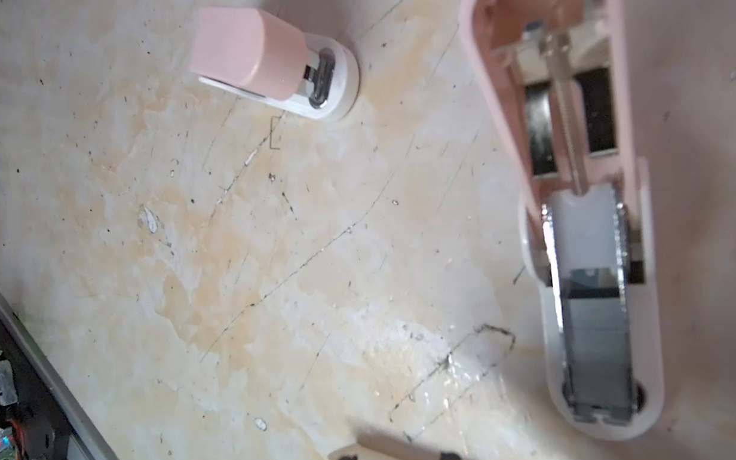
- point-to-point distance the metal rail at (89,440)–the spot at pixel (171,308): 15.0 cm
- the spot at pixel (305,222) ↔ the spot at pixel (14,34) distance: 34.0 cm
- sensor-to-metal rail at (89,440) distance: 29.2 cm
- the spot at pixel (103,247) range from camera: 27.1 cm
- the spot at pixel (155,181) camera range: 23.4 cm
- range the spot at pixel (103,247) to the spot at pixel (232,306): 13.0 cm
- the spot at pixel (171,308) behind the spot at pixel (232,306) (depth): 3.0 cm
